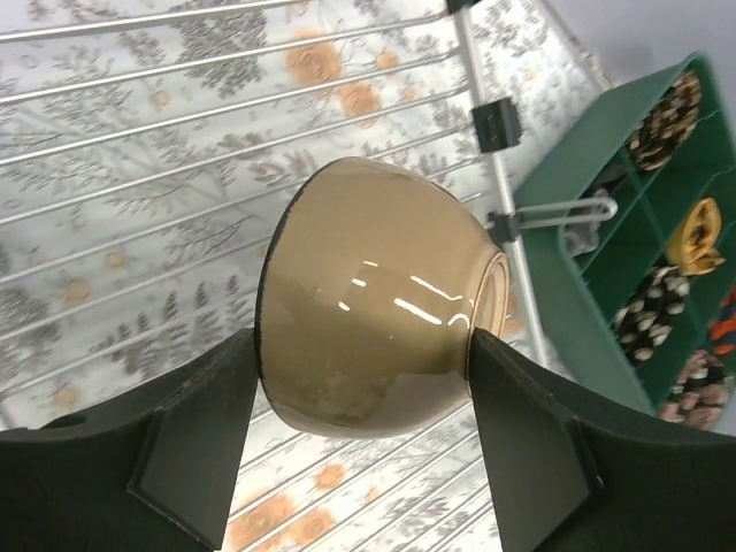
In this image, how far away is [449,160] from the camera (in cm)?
35.8

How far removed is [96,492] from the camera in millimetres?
61

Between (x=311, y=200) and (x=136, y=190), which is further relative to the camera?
(x=136, y=190)

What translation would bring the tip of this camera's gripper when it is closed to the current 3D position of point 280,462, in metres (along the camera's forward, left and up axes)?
(0.164, 0.060, -0.108)

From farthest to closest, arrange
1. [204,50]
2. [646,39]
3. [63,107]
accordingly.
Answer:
[646,39] > [204,50] > [63,107]

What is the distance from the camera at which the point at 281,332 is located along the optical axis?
137 millimetres

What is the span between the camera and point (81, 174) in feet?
0.80

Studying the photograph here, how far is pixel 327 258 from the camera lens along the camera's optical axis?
13.7 centimetres

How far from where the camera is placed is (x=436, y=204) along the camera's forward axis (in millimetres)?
158

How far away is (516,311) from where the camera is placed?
40.6 centimetres

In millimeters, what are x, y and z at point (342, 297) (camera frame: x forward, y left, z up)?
(135, 8, -5)

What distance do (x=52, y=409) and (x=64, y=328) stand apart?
0.150ft

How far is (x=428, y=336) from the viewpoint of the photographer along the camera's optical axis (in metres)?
0.14

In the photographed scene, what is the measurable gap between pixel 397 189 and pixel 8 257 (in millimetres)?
212

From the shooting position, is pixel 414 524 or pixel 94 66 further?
pixel 414 524

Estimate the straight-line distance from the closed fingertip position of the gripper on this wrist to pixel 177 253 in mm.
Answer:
169

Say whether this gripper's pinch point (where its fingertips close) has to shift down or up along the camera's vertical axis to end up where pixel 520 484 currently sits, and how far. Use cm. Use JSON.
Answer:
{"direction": "down", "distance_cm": 2.6}

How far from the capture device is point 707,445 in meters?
0.04

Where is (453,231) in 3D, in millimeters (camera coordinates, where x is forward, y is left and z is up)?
(152, -29, 17)

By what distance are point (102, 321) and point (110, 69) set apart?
140mm

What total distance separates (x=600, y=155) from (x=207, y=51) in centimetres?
27.6

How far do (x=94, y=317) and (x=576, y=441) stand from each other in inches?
10.24

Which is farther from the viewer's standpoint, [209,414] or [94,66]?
[94,66]

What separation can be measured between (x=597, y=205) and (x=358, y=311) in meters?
0.22

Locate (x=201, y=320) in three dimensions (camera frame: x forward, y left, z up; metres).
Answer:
(0.280, 0.104, -0.024)

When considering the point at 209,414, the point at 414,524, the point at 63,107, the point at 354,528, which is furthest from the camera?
the point at 414,524

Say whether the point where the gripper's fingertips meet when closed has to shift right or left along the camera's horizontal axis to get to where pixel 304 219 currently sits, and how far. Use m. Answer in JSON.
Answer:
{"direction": "left", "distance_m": 0.019}
